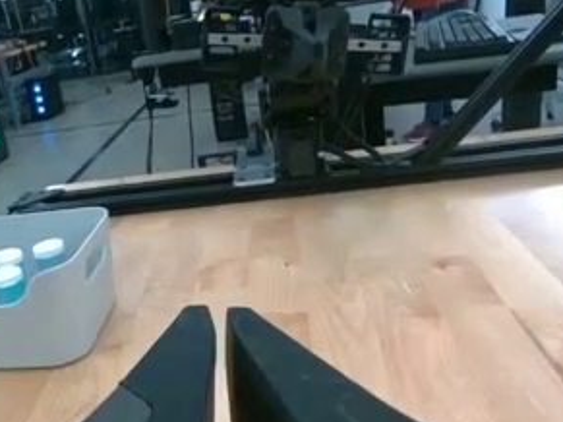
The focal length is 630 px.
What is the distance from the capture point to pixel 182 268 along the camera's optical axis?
0.590 meters

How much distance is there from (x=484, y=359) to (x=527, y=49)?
0.436 metres

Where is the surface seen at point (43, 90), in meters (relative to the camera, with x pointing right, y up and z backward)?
(-1.838, 0.942, -4.635)

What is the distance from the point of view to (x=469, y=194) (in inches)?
27.73

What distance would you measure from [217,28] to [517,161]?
0.384 meters

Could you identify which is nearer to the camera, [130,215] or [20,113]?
[130,215]

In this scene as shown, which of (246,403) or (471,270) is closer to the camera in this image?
(246,403)

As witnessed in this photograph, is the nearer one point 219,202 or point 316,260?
point 316,260

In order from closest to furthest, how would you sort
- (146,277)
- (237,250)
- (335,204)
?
(146,277) < (237,250) < (335,204)

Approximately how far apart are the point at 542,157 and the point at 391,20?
10.73 inches

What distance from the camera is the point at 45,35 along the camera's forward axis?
466.9 cm

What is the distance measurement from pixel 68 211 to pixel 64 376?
16.0 centimetres

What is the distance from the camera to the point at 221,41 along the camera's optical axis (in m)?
0.565

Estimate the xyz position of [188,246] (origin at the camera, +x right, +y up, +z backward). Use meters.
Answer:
(-0.097, -0.037, -0.643)

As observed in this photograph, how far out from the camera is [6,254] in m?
0.489

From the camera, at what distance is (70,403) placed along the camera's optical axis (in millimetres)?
397

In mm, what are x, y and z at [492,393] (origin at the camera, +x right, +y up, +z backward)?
(119, -106, -386)

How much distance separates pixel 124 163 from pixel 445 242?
333.4 centimetres

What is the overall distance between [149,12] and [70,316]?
891 mm

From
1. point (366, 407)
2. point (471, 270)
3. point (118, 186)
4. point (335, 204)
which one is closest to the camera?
point (366, 407)

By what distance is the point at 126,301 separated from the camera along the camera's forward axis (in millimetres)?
537

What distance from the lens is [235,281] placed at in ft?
1.816

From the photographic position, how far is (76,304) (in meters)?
0.436
